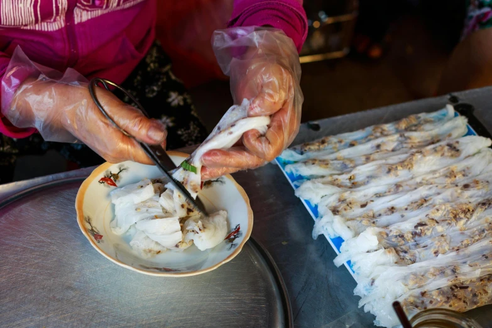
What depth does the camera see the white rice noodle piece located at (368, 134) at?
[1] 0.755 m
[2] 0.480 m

[1] 0.755 m

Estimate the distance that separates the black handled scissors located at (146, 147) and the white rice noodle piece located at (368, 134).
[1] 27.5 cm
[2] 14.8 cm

[1] 27.5 cm

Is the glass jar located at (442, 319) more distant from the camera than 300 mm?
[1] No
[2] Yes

[2] Yes

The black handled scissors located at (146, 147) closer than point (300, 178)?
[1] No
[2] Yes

[2] Yes

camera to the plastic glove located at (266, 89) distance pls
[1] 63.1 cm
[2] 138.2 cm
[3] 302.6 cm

[1] 63.1 cm

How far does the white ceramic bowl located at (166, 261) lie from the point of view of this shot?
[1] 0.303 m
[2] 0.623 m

[2] 0.623 m

